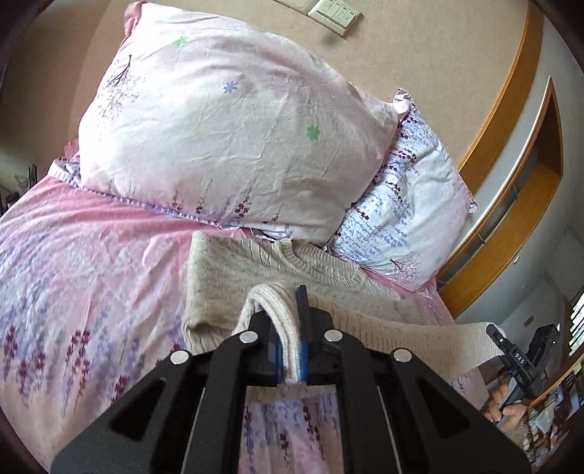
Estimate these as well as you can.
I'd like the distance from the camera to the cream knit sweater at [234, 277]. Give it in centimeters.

28.4 cm or so.

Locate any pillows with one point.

[226, 128]

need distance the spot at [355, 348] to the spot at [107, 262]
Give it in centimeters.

I get 28.2 cm.

